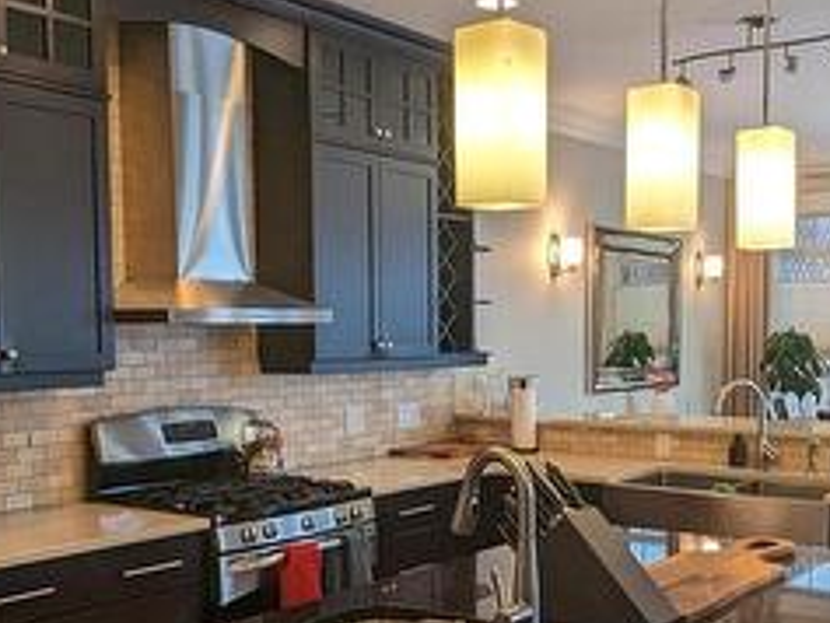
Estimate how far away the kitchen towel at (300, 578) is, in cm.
353.9
